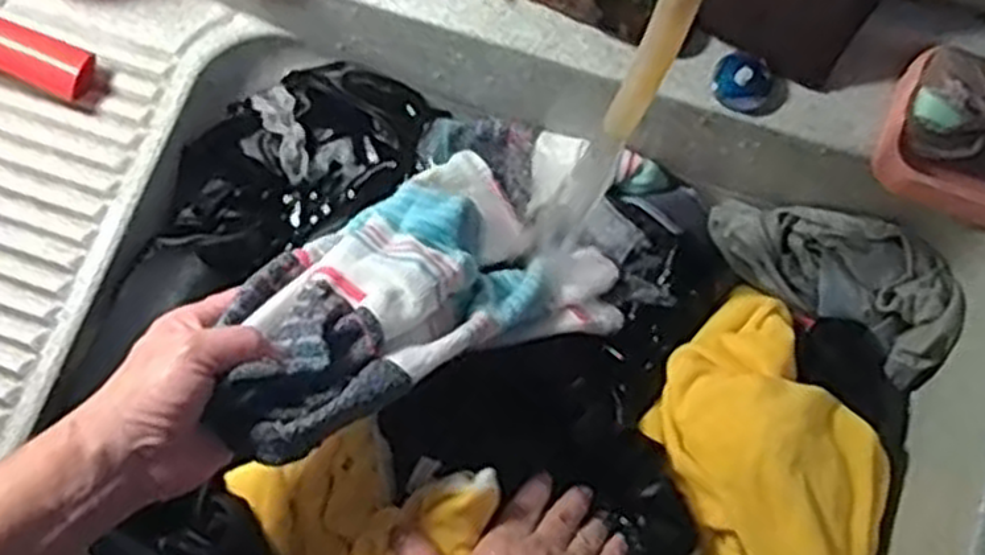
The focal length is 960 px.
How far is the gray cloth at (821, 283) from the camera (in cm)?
66.2
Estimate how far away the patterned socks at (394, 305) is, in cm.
58.7
